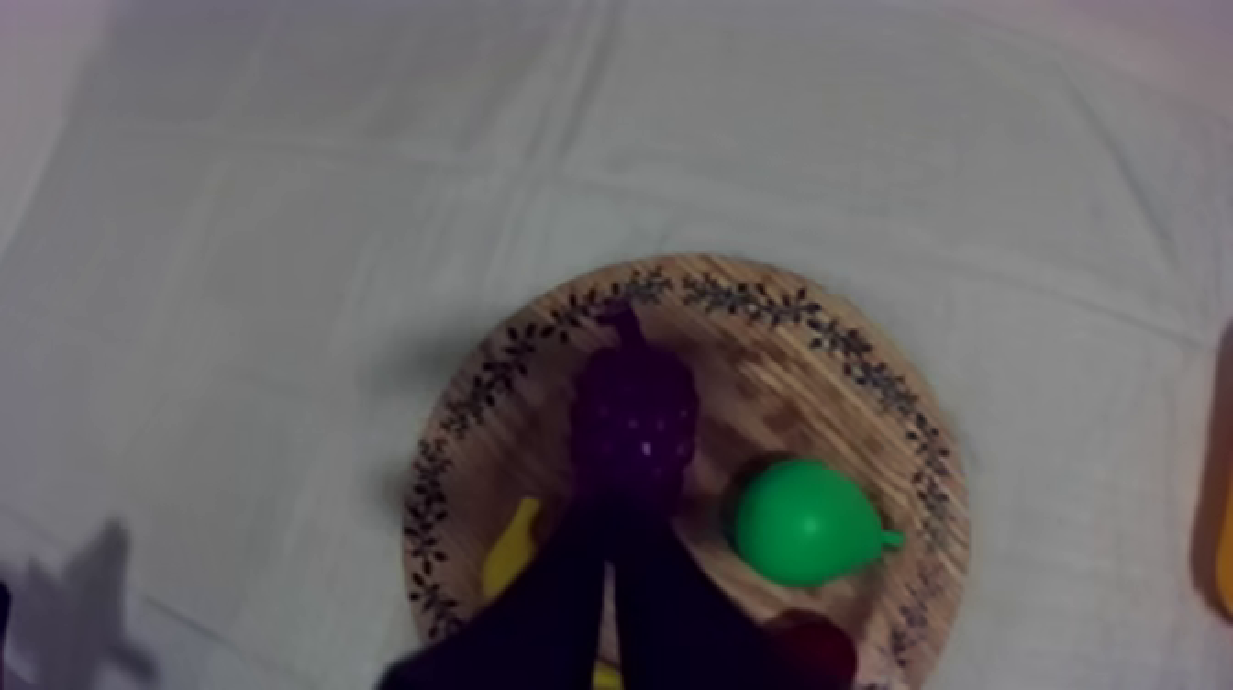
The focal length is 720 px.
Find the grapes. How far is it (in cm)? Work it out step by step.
Pixel: (633, 411)
Edge pixels: (573, 399), (696, 420)
Span in pixels = sqrt((696 - 573)^2 + (420 - 399)^2) = 125 px
Actual span ≈ 6.0 cm
Distance from the camera = focal length * actual span / span in pixels = 720 * 6.0 / 125 = 34.6 cm
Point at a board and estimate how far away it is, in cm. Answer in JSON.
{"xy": [865, 375], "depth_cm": 37.5}
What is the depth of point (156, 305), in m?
0.415
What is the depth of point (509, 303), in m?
0.401
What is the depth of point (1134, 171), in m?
0.405
